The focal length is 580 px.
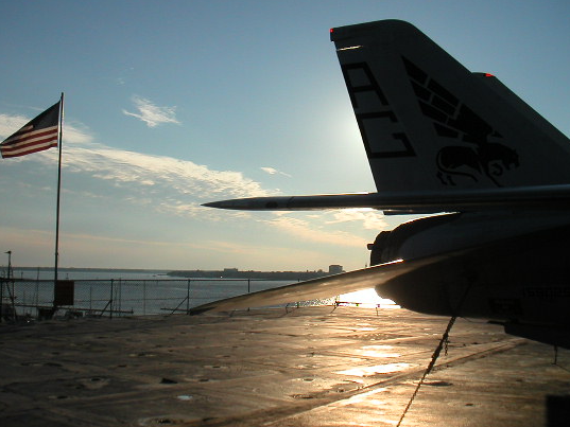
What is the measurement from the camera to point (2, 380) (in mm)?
8666

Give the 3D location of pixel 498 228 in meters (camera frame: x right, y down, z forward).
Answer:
(2.59, 0.18, 7.06)

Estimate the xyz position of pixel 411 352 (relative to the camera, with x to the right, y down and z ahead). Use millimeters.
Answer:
(2800, 3084, 12867)

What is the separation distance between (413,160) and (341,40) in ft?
7.22

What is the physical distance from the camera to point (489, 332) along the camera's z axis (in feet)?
58.4

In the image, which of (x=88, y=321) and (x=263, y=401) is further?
(x=88, y=321)

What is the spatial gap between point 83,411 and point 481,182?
5.93 m

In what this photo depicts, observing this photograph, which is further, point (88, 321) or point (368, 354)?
point (88, 321)

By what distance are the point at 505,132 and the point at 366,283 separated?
9.83 feet

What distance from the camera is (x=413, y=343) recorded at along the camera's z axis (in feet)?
47.5

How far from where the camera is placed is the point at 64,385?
844 centimetres

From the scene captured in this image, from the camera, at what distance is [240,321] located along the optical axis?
20854 mm

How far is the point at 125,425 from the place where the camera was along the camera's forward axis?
20.7 ft

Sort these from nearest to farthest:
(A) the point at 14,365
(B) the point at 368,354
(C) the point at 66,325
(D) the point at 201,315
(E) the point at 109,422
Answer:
(E) the point at 109,422, (A) the point at 14,365, (B) the point at 368,354, (C) the point at 66,325, (D) the point at 201,315

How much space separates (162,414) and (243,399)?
4.10ft

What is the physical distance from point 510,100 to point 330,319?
1464 centimetres

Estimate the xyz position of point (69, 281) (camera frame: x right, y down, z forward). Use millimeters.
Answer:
(-8108, 2557, 21683)

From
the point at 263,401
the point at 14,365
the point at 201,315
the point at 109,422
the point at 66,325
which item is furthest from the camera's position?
the point at 201,315

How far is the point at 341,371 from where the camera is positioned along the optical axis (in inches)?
399

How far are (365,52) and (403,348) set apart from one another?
7541mm

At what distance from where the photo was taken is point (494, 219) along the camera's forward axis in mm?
7211

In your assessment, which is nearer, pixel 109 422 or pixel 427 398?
pixel 109 422

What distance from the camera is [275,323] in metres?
19.9
